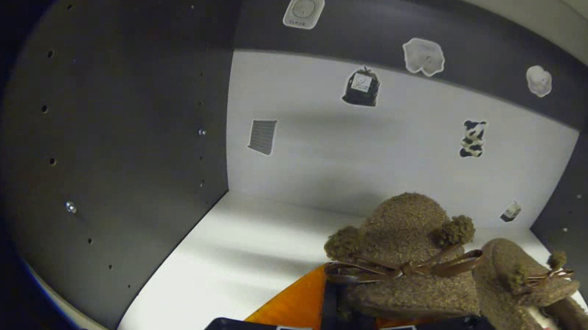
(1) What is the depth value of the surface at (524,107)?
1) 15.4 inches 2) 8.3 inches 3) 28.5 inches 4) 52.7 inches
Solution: 2
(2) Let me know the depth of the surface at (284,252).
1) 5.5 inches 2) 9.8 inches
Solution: 2
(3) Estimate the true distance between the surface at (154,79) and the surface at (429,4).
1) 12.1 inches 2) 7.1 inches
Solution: 1
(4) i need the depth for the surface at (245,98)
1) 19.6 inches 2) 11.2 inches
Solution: 2
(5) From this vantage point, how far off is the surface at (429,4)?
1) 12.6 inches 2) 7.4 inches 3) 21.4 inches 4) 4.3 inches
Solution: 2
